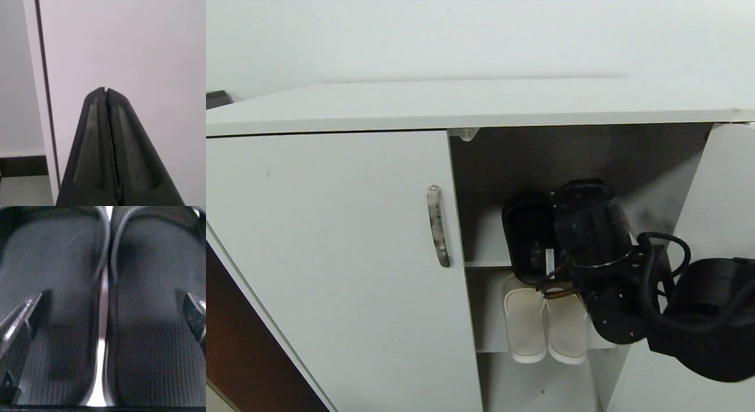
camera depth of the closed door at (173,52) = 0.272 meters
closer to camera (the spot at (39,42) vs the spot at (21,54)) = the spot at (39,42)
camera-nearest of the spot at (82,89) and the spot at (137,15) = the spot at (137,15)
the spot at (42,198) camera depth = 0.684 meters
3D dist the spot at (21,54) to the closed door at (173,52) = 0.335 meters
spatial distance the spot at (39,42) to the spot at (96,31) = 0.049 meters
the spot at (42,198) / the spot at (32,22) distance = 0.533 meters
